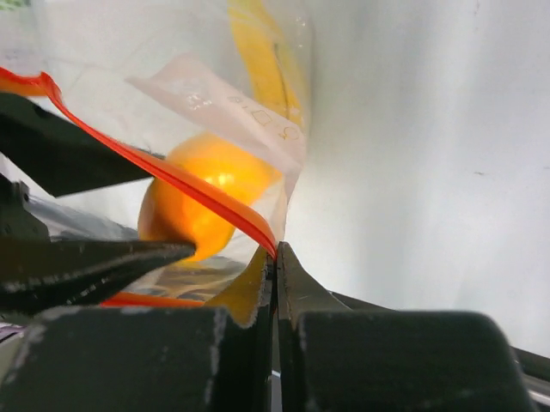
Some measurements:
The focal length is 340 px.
the spot at column 424, row 360-the bag at column 267, row 69 closer to camera: The spot at column 424, row 360
direct distance the bag at column 267, row 69–the spot at column 349, row 288: 0.263 metres
deeper of the spot at column 82, row 281 and the spot at column 549, row 336: The spot at column 549, row 336
shallower of the spot at column 106, row 45 and the spot at column 193, row 336: The spot at column 193, row 336
more remote of the spot at column 56, row 15 and the spot at column 349, row 288: The spot at column 56, row 15
